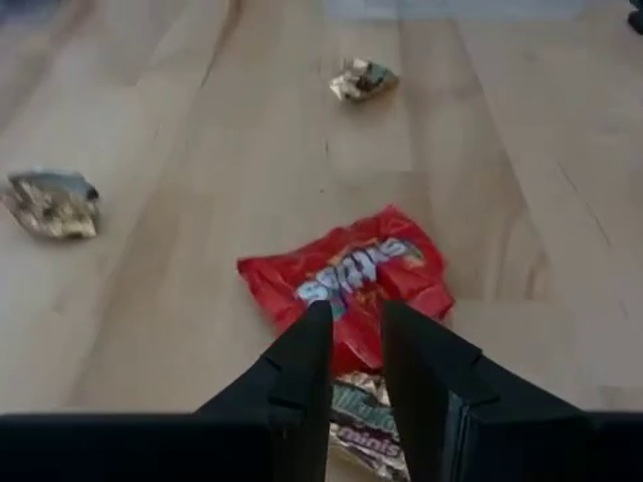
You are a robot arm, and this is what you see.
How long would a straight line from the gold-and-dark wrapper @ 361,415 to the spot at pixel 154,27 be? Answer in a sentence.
My estimate is 34.9 centimetres.
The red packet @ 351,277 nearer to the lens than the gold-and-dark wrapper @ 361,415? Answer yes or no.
No
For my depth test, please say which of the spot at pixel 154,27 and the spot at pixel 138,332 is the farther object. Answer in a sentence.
The more distant is the spot at pixel 154,27.
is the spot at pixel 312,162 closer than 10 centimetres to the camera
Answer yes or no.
No
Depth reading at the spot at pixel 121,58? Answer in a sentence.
It's 31.6 centimetres away.
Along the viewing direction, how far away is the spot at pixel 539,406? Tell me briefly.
About 5.8 centimetres from the camera.
